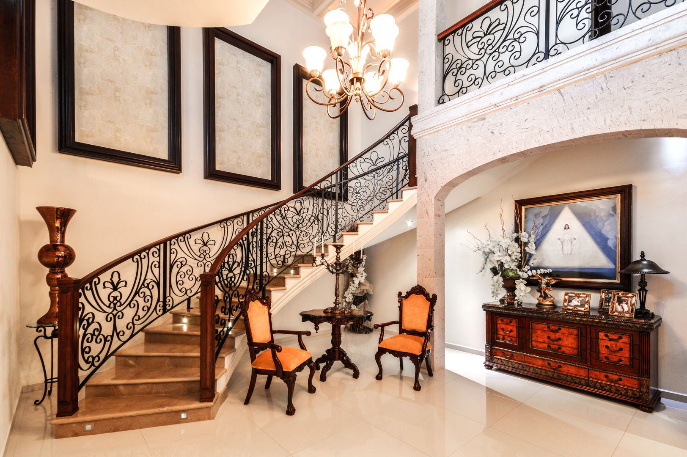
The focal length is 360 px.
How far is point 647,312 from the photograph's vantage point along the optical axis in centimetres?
373

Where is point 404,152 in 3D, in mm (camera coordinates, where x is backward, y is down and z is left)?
(-6488, -1394, -1116)

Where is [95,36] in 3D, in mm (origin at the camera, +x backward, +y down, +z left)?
(-4414, -2383, 3082)

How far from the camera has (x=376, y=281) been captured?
737cm

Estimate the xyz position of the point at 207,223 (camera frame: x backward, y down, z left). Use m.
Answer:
(-5.39, -0.08, 2.06)

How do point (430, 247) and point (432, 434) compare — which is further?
point (430, 247)

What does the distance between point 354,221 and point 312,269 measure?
58.3 inches

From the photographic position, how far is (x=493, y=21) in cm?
380

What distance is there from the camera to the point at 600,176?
448 centimetres

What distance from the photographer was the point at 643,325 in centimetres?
355

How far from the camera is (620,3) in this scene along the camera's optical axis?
13.9 ft

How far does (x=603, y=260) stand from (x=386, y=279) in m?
3.68

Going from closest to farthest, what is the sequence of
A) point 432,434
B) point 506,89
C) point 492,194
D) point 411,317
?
point 432,434
point 506,89
point 411,317
point 492,194

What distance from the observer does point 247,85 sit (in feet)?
19.6

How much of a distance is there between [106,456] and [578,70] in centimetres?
505

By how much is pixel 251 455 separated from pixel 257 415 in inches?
25.2

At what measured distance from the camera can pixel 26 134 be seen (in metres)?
2.91

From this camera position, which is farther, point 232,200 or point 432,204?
point 232,200

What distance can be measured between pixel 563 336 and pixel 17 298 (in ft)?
19.5

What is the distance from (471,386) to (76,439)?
3874 millimetres

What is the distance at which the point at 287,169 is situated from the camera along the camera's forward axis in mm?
6555

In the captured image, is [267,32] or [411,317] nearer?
[411,317]

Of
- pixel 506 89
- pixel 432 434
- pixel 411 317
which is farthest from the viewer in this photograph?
pixel 411 317
